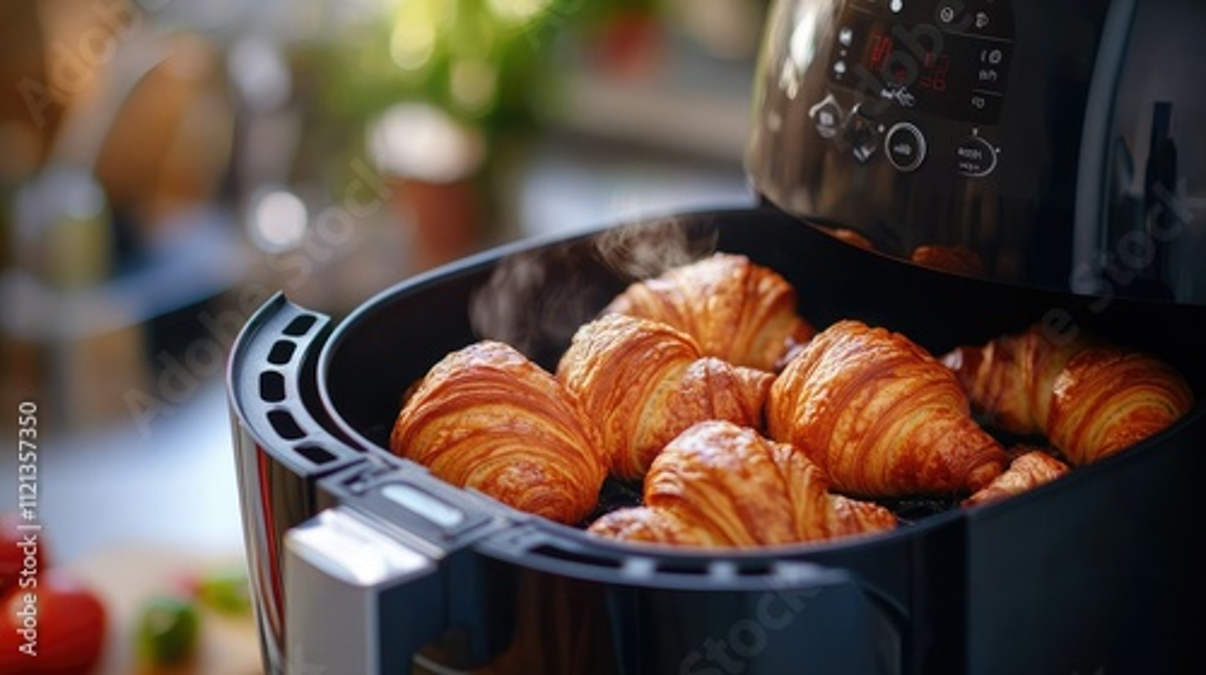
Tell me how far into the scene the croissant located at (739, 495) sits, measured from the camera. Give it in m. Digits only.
0.793

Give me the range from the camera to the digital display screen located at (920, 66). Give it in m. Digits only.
0.861

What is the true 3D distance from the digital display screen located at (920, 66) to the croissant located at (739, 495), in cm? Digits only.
18.2

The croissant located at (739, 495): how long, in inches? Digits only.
4.0

